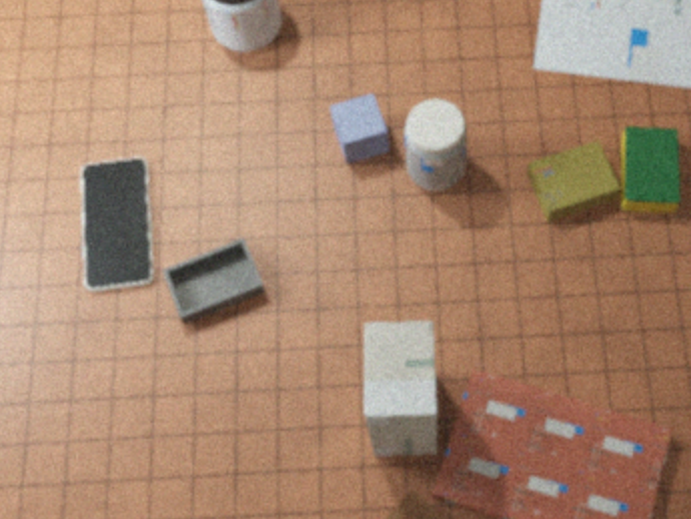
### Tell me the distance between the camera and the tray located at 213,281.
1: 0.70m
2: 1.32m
2

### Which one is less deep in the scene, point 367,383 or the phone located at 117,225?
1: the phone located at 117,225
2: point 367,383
2

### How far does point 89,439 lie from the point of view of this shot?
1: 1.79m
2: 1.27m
2

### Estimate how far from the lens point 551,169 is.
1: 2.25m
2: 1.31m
2

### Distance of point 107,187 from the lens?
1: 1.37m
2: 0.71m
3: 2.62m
1

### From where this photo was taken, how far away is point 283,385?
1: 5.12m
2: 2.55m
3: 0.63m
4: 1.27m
4

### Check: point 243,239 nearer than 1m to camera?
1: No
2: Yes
1

